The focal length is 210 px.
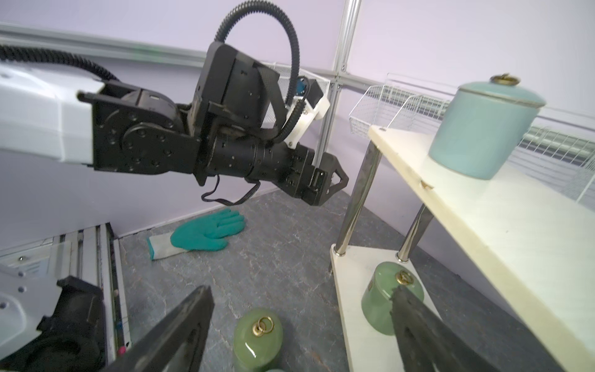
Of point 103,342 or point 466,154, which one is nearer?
point 466,154

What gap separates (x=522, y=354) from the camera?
1.457 feet

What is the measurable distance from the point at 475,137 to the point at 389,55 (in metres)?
0.51

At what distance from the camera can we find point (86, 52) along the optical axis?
13.86 inches

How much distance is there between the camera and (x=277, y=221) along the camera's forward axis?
2.129ft

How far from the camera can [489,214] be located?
7.09 inches

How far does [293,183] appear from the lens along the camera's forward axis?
0.827 ft

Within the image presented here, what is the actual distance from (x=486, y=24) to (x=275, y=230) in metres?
0.68

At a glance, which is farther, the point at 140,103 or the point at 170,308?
the point at 170,308

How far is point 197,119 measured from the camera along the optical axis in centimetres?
18.1

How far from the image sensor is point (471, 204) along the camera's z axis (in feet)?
0.62

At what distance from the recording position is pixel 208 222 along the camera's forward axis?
22.25 inches

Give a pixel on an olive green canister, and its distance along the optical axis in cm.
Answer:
(376, 299), 35.4 cm

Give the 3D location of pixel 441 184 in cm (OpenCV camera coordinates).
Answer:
(14.7, 0.4, 21.5)

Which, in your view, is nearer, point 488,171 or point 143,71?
point 488,171

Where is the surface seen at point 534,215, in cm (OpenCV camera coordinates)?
(22.1, 3.0, 19.5)

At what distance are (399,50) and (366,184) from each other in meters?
0.45

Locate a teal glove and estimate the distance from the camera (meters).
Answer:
(206, 235), 0.534 meters

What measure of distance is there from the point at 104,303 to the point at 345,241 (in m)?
0.48
